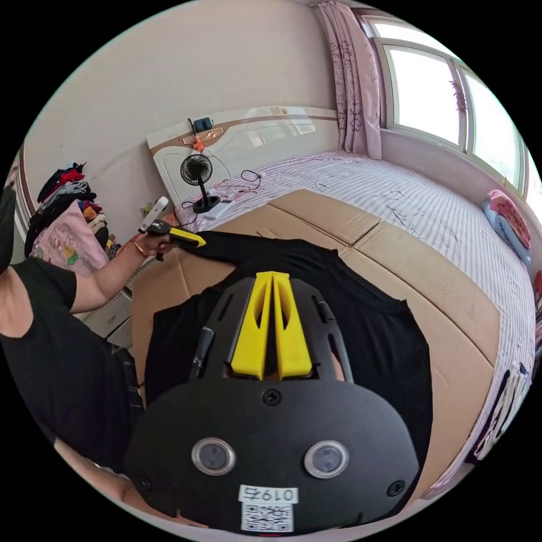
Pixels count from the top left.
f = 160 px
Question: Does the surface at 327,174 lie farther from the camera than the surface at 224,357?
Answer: yes

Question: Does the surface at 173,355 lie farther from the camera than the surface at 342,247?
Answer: no

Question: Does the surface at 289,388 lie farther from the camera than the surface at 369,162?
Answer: no

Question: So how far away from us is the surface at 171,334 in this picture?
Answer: Roughly 14.3 in from the viewpoint.

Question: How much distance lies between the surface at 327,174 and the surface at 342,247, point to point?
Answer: Around 36.9 in, point to point.

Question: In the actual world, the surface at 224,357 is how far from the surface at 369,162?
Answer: Best guess: 81.5 in.

